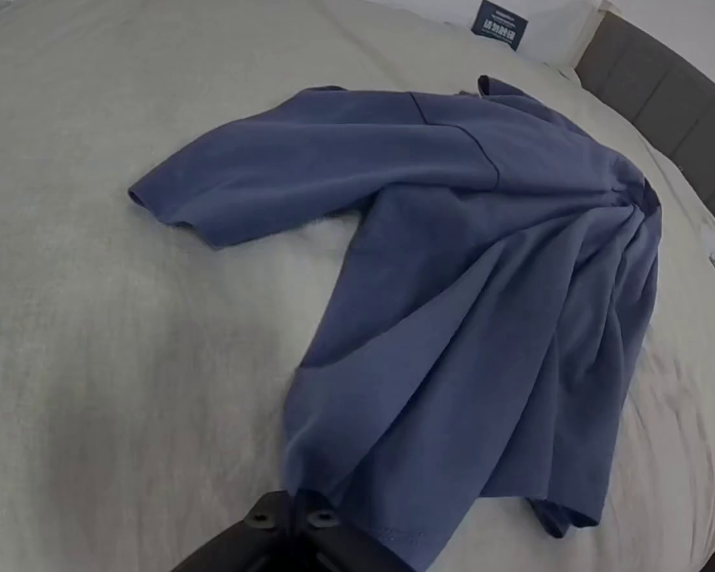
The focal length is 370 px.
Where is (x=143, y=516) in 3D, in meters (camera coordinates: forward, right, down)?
(0.088, -0.067, 0.074)

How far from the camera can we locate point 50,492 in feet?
0.254

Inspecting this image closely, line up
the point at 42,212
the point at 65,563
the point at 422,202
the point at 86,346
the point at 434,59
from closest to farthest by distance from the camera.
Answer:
the point at 65,563 < the point at 86,346 < the point at 42,212 < the point at 422,202 < the point at 434,59

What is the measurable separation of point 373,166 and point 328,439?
0.142 meters

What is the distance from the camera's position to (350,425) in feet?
0.410

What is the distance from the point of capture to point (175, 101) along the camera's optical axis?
0.212 m

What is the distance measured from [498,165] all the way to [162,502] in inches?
9.49

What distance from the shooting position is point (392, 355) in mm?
148

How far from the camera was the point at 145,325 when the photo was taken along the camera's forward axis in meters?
0.123

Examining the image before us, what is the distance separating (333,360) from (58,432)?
0.110 metres

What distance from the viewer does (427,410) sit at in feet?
0.481

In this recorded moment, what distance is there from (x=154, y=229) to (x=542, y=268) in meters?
0.205

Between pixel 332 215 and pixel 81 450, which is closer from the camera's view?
pixel 81 450

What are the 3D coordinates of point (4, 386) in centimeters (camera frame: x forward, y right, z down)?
(8.7, -12.7, 3.3)

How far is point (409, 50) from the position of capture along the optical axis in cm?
44.0

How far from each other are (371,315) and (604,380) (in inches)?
5.66

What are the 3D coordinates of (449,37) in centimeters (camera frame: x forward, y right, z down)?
(63.4, 20.6, -49.9)

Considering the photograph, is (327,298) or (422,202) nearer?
(327,298)

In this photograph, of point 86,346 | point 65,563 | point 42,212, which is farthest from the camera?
point 42,212

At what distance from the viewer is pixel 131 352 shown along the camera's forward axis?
11.6cm

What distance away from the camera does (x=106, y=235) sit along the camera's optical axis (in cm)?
13.7

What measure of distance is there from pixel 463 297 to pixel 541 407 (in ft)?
0.221

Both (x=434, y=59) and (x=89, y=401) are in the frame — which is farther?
(x=434, y=59)
